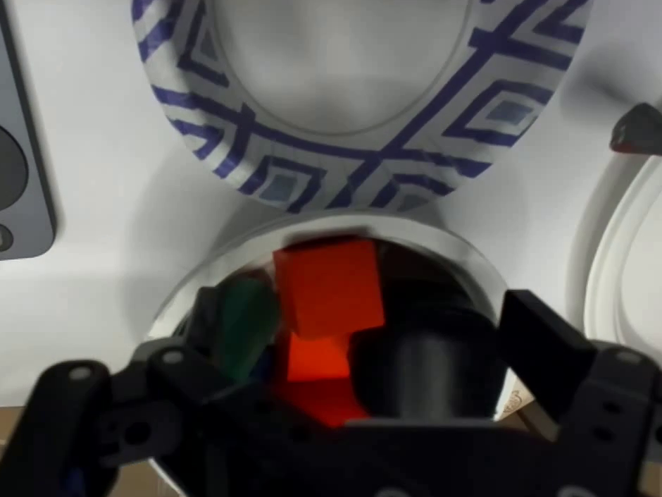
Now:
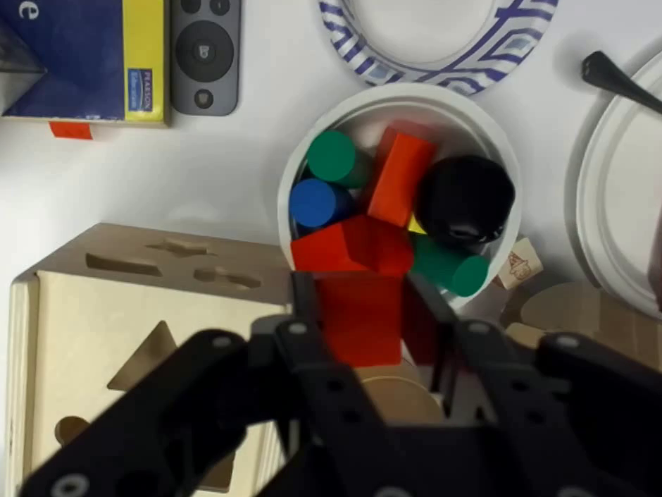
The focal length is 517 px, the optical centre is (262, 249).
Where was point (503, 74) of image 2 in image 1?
[485, 164]
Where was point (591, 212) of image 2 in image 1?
[606, 310]
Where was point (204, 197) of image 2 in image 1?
[43, 359]
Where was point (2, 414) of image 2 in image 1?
out of view
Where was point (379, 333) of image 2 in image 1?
moved
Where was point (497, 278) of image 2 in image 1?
hidden
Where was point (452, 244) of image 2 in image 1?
hidden
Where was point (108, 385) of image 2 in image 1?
out of view
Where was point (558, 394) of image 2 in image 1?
on the gripper
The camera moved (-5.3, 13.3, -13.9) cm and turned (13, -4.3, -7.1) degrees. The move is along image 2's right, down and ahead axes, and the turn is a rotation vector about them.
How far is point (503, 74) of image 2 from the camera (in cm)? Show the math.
Same point in image 1: (485, 164)
Lens distortion: small
Without the rotation = (485, 164) rotated by (-13, 4.3, 7.1) degrees = (533, 312)
Parallax in y = 312 − 74 = 238 px
Pixels from centre = 312 − 249 = 63 px
Depth = (focal length × move down − pixels from centre × move ahead) ÷ parallax = (517 × 13.3 − 63 × (-13.9)) ÷ 238 = (6876.1 − (-875.7)) ÷ 238 = 7751.8 ÷ 238 = 32.6 cm
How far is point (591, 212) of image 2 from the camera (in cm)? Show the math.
Same point in image 1: (606, 310)
Lens distortion: small
Without the rotation = (606, 310) rotated by (-13, 4.3, 7.1) degrees = (672, 493)
Parallax in y = 493 − 212 = 281 px
Pixels from centre = 493 − 249 = 244 px
Depth = (focal length × move down − pixels from centre × move ahead) ÷ parallax = (517 × 13.3 − 244 × (-13.9)) ÷ 281 = (6876.1 − (-3391.6)) ÷ 281 = 10267.7 ÷ 281 = 36.5 cm
